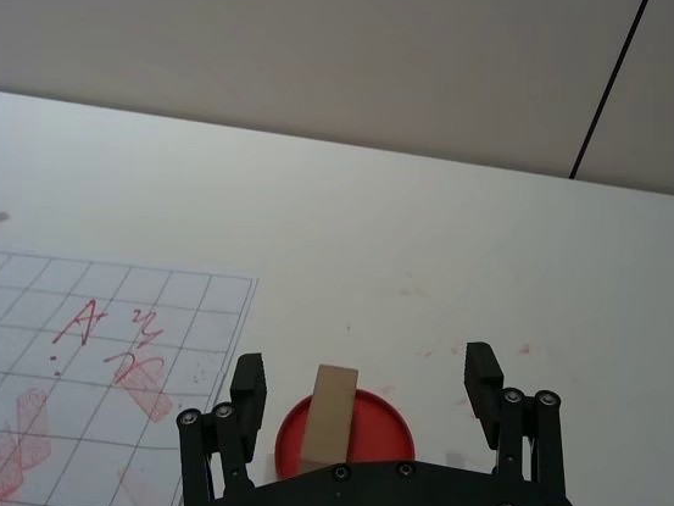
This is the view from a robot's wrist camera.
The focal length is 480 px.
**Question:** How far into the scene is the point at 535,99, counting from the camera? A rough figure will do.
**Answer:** 0.44 metres.

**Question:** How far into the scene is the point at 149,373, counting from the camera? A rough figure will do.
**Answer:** 0.28 metres.

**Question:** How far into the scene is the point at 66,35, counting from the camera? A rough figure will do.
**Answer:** 0.46 metres.

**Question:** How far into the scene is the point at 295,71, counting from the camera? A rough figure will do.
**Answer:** 0.46 metres.

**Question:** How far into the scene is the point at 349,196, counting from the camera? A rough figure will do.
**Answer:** 0.40 metres.

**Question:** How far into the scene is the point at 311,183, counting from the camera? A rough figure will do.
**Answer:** 0.41 metres.

